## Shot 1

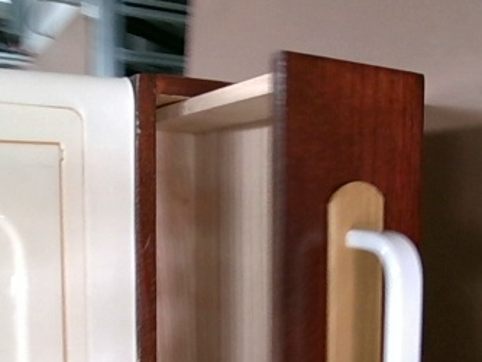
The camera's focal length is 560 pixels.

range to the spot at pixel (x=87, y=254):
12.6 inches
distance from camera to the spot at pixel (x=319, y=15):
20.2 inches
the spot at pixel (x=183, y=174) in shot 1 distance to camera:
16.6 inches
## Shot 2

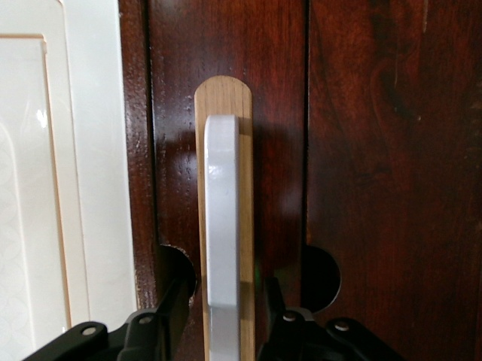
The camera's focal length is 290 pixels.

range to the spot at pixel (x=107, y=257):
6.5 inches
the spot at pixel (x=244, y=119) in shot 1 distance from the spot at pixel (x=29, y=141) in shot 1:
4.9 inches
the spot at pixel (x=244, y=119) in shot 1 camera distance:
13.9 inches
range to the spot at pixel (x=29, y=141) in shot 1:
12.0 inches
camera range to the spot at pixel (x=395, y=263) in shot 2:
6.3 inches
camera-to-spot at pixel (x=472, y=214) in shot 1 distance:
14.1 inches
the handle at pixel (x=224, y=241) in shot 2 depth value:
5.0 inches
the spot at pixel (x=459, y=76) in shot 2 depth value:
5.7 inches
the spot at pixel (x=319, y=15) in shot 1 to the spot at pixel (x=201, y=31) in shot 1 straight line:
10.4 inches
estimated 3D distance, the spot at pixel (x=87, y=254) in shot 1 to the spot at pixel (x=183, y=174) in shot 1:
4.7 inches
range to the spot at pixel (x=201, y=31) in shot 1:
29.4 inches
